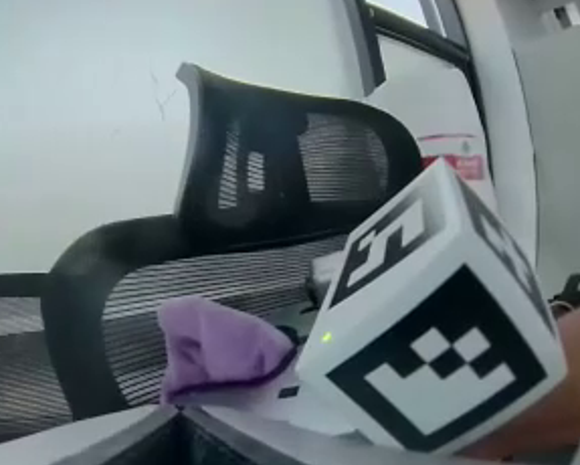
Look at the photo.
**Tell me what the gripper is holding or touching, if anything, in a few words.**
Nothing that can be seen

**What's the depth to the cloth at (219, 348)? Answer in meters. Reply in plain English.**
The estimated depth of the cloth at (219, 348) from the camera is 0.160 metres.

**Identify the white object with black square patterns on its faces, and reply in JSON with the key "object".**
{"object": "cube with fiducial markers"}

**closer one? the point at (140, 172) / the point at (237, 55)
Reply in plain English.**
Between the point at (140, 172) and the point at (237, 55), the one closer to the camera is the point at (140, 172).

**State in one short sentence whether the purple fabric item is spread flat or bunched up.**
The purple fabric item is bunched up.

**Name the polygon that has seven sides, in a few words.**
A heptagon

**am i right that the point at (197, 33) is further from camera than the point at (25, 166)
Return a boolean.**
true

